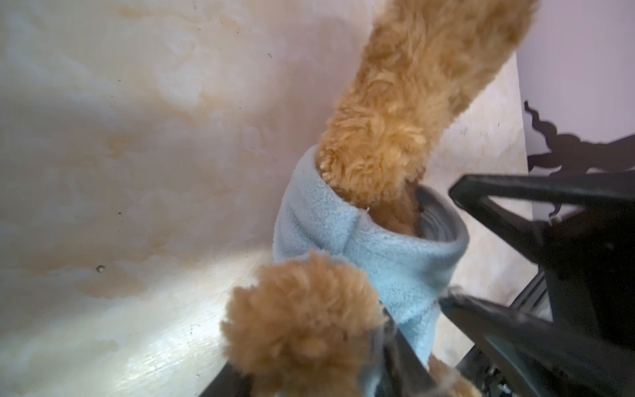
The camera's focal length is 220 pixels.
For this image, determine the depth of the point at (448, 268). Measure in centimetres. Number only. 10
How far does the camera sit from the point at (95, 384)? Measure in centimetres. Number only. 12
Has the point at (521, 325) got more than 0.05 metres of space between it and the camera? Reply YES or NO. YES
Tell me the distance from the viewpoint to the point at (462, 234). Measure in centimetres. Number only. 10
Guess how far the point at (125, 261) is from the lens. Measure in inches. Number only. 5
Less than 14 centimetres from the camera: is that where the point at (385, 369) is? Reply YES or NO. YES
